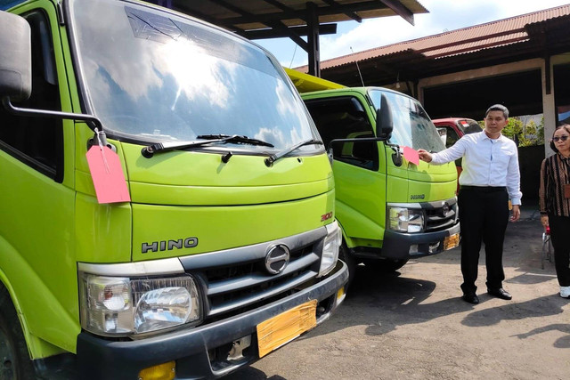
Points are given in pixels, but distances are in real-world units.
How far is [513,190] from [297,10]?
5303mm

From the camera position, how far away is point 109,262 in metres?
1.59

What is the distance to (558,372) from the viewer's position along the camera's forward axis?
2834 mm

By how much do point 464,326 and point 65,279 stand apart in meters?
3.25

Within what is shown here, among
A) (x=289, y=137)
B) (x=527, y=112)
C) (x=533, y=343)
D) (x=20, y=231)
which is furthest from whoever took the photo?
(x=527, y=112)

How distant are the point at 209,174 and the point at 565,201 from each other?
151 inches

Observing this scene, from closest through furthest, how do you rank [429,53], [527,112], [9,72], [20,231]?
[9,72]
[20,231]
[429,53]
[527,112]

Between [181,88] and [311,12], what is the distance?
242 inches

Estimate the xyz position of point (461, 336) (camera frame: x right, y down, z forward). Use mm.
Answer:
(1445, 1201, 3436)

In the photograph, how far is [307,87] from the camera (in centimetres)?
571

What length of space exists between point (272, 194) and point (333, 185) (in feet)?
2.62

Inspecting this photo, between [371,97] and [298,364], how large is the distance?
2606 millimetres

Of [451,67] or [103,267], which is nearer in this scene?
[103,267]

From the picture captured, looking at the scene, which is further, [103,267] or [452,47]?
[452,47]

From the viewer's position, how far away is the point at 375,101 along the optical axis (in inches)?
166

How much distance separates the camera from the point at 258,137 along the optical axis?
7.74 feet

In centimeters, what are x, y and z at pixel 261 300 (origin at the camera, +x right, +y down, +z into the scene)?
(-11, 53, 201)

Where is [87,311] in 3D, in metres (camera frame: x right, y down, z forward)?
(-0.76, 0.47, 1.62)

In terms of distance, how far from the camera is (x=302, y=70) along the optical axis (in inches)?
530

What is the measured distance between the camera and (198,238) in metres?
1.79

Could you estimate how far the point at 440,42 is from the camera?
449 inches

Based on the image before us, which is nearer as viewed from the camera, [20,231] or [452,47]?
[20,231]

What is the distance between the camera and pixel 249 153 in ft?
7.03
